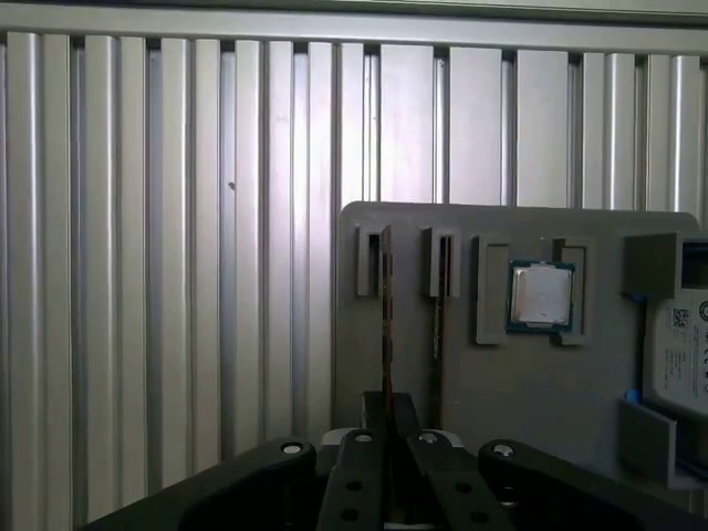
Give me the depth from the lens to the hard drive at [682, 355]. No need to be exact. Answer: Roughly 8in from the viewpoint.
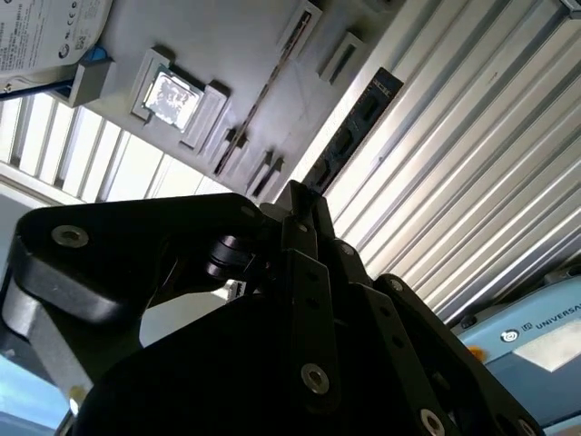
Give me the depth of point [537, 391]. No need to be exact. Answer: Roughly 16in from the viewpoint.
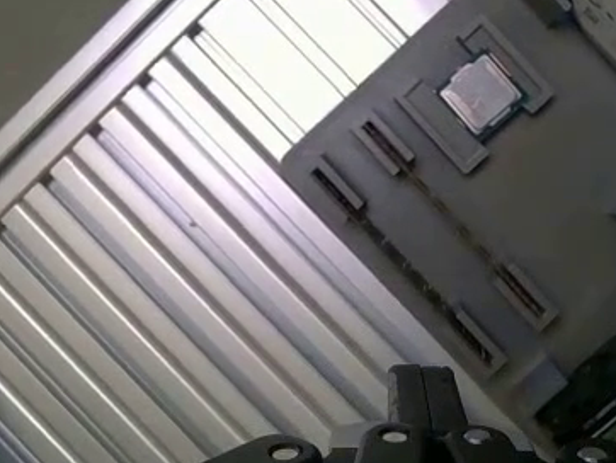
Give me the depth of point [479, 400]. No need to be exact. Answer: Roughly 15in from the viewpoint.
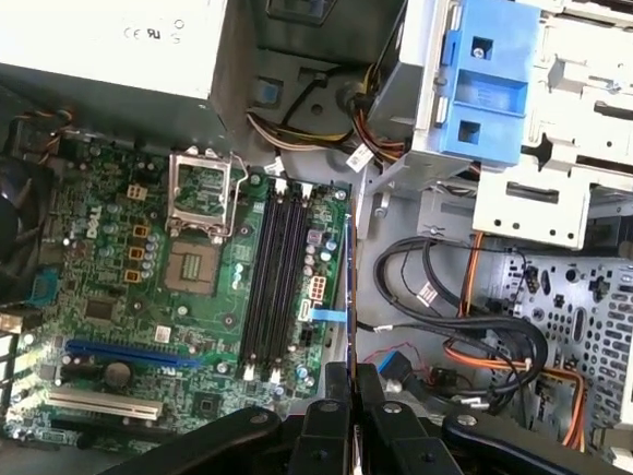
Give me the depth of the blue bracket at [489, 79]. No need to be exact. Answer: Roughly 8in from the viewpoint.
